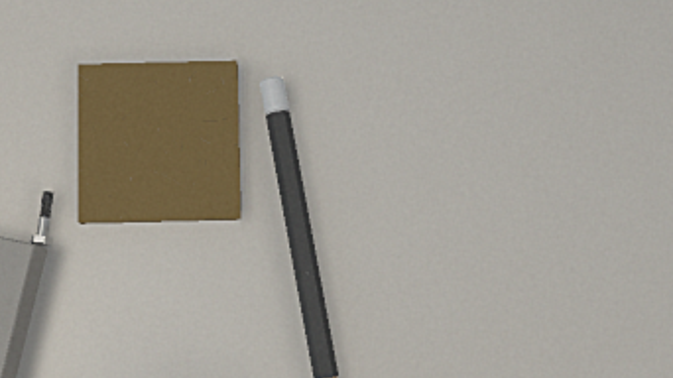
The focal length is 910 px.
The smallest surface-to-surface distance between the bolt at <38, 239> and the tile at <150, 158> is 0.8 centimetres.
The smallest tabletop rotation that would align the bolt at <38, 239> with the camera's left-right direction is 84°.
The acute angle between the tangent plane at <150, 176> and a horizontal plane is 0°.
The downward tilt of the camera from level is 79°.
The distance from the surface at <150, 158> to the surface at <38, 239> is 4.7 centimetres.
